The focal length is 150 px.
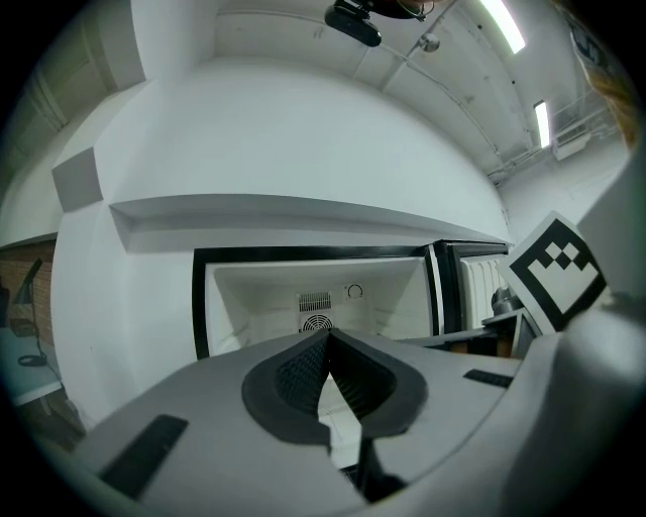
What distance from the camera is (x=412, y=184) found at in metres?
0.705

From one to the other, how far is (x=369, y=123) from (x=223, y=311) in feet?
3.688

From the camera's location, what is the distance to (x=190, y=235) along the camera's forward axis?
456 mm

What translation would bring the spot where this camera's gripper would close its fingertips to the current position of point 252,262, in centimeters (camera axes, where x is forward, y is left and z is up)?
(8.3, 10.5, 4.7)

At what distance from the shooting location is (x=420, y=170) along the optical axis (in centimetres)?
78.3

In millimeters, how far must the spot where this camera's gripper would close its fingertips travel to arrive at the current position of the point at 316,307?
301

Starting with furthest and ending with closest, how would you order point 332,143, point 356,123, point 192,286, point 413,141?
point 413,141, point 356,123, point 332,143, point 192,286

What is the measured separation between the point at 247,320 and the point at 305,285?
170 millimetres

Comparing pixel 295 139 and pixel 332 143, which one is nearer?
pixel 295 139

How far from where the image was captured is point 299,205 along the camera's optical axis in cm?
52.9

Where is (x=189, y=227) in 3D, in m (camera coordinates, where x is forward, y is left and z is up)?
(0.460, 0.514, 0.112)

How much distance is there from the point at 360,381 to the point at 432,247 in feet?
0.915

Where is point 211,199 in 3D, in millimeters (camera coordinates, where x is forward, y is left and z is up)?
(405, 363, 185)

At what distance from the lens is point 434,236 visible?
3.056 ft

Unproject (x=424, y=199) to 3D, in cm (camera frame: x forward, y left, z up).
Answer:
(71.7, -54.3, 31.6)

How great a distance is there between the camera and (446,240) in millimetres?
236

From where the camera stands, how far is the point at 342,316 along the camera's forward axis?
409 millimetres

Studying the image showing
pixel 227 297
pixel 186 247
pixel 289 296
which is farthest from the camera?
pixel 186 247

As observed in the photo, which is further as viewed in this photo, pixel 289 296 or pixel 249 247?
pixel 289 296

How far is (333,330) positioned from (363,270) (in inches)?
7.76

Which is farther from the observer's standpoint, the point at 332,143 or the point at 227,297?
the point at 332,143

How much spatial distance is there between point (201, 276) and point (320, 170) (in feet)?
1.687

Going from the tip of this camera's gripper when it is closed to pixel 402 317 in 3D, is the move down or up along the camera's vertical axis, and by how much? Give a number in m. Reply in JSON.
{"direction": "down", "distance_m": 0.085}

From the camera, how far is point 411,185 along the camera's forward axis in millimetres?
699

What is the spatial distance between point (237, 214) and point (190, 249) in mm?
222

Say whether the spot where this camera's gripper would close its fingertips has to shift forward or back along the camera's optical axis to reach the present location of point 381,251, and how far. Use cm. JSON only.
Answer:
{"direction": "forward", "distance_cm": 13.6}

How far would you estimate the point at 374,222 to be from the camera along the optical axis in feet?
2.420
